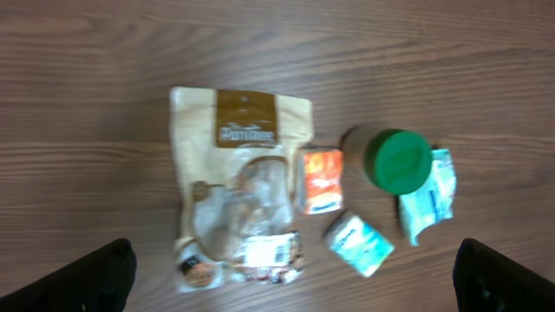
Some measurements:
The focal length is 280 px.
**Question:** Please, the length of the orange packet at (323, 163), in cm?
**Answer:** The longest side of the orange packet at (323, 163) is approximately 7 cm.

